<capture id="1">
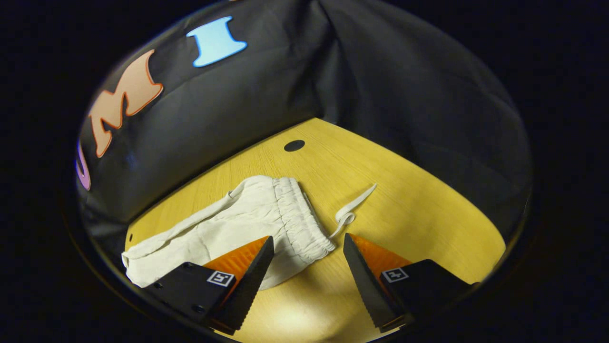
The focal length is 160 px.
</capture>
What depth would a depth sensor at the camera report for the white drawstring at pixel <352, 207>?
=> about 19.6 cm
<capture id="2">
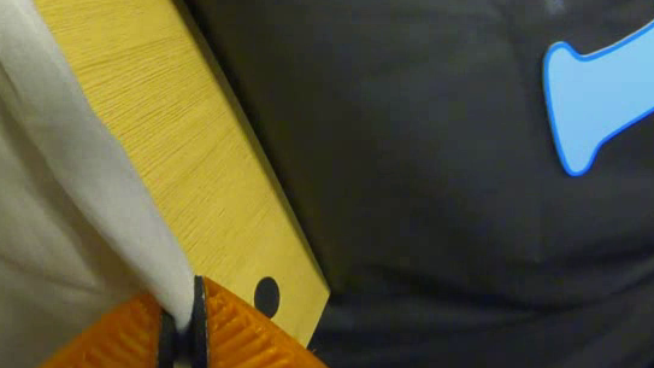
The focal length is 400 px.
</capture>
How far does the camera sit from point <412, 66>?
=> about 41.5 cm
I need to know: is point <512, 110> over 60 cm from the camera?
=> no
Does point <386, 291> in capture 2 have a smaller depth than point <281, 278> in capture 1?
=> no
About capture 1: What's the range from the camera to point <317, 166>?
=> about 30.3 cm
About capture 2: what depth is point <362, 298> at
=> about 63.1 cm
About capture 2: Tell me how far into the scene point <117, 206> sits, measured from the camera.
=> about 10.5 cm
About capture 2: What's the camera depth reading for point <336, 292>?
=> about 64.1 cm
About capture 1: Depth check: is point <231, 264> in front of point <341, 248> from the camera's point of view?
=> yes
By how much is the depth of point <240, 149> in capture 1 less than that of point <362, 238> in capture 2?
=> 7.5 cm
